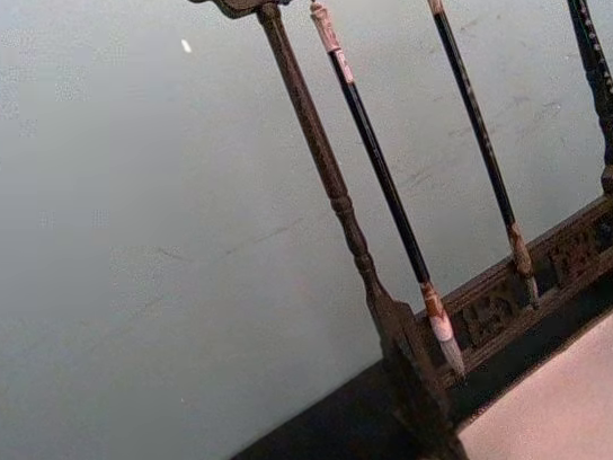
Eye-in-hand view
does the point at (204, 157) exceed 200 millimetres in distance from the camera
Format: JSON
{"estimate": true}
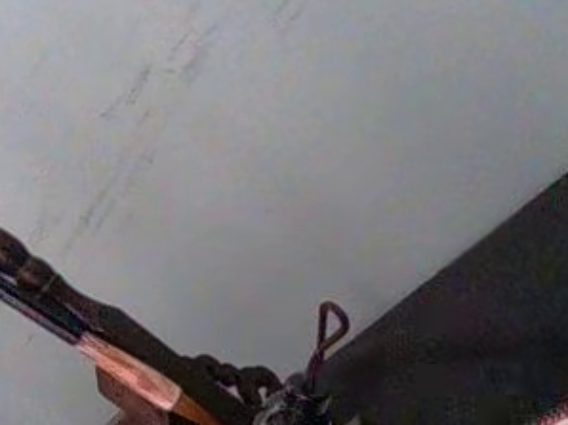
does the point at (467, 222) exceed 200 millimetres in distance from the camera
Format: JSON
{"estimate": true}
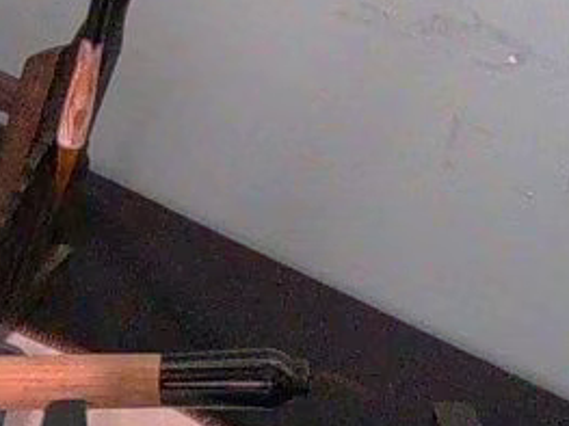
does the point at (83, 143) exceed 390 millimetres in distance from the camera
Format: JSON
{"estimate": false}
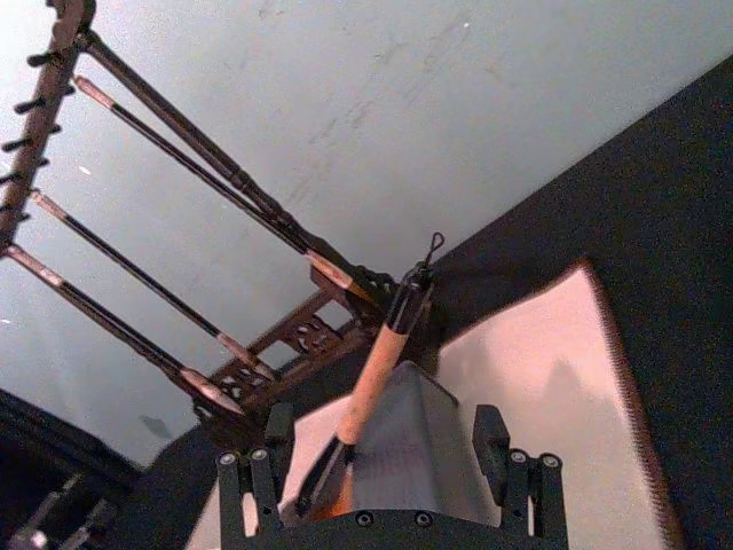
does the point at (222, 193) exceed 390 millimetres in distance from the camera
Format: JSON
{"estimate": false}
